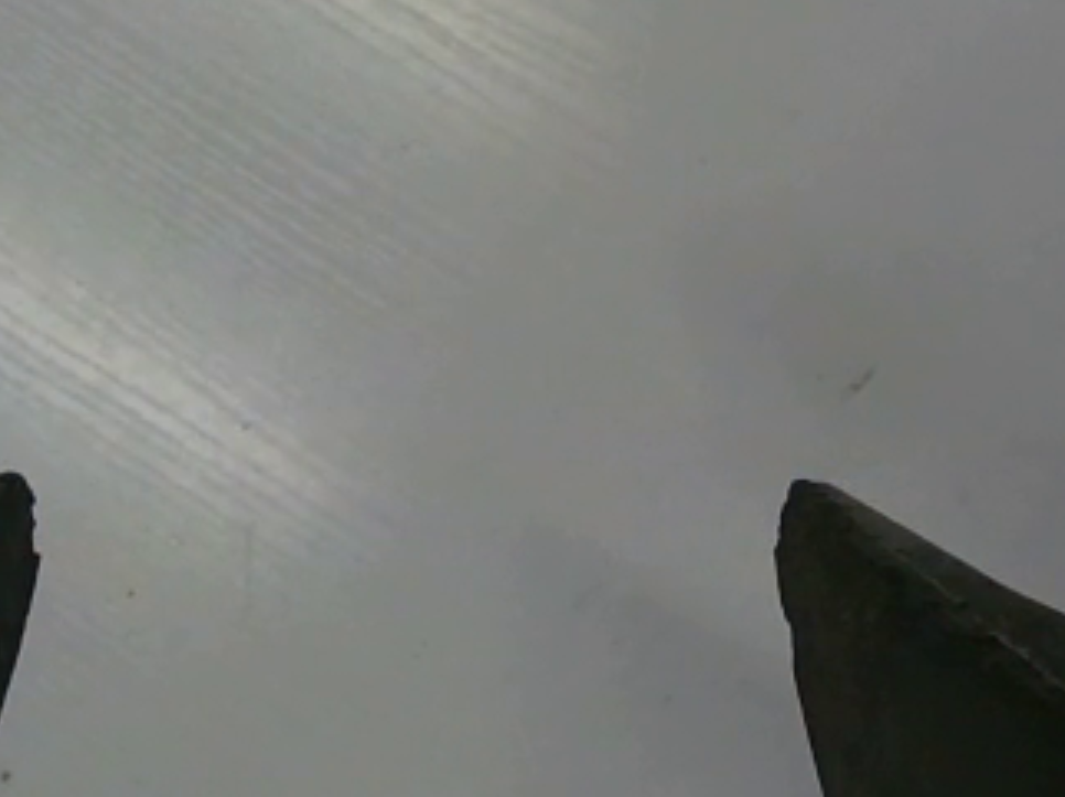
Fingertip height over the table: 14.3 centimetres
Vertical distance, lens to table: 28.5 centimetres
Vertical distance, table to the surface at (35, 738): 0.0 centimetres
